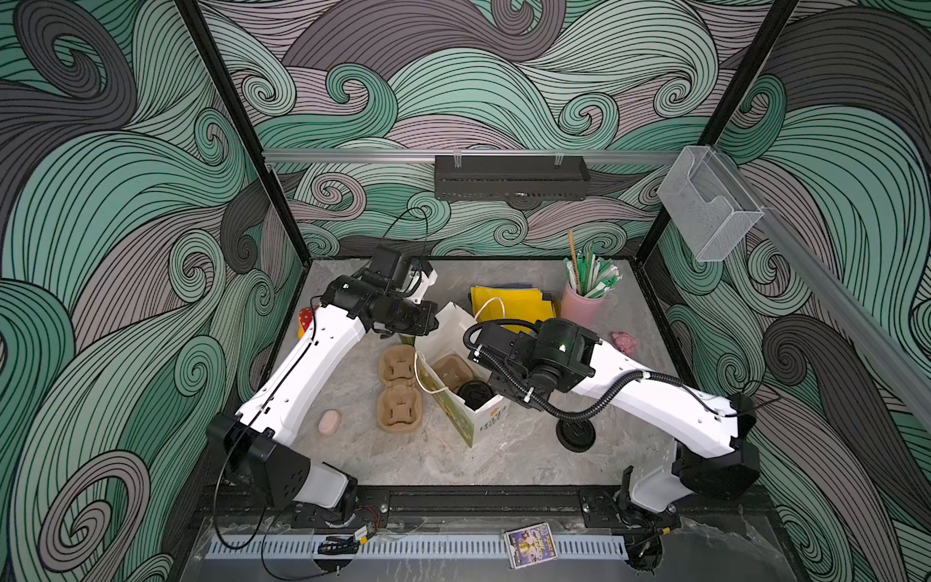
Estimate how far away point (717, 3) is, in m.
0.730
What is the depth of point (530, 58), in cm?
80.6
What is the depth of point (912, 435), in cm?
52.7
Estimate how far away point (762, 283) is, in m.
0.786
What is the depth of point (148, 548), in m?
0.638
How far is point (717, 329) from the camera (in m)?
0.921
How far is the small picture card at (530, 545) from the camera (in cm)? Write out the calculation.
Edges: (506, 552), (553, 538)
Physical size ≈ 9.7 cm
Size in the image = √((553 - 506)² + (552 - 538)²) = 49 px
Focal length ≈ 350 px
Distance = focal length · physical size / size in the image = 350 · 9.7 / 49 = 69.3 cm
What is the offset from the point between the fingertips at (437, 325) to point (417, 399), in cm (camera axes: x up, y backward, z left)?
-19.0, -9.5, 5.5
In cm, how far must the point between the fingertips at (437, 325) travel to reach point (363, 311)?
27.2
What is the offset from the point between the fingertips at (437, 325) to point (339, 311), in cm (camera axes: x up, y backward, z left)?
4.8, 25.8, 12.3
